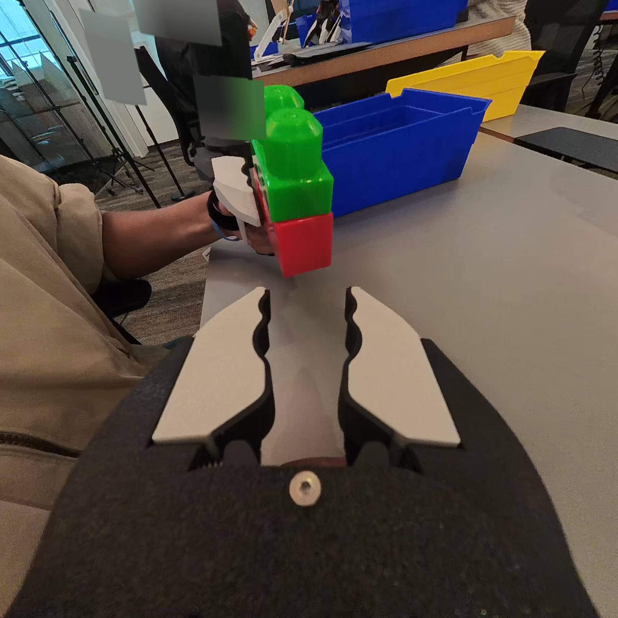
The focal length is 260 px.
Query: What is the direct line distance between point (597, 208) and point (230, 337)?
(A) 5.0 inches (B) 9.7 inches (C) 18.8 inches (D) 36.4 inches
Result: (C)
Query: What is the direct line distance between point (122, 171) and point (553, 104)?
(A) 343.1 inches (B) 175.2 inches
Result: (B)
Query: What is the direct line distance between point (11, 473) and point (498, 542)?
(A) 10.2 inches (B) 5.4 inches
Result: (A)
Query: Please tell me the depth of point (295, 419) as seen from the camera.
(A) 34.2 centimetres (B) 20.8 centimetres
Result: (B)
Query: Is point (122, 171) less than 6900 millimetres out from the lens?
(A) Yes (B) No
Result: (A)
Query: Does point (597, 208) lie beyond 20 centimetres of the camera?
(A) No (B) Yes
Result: (B)
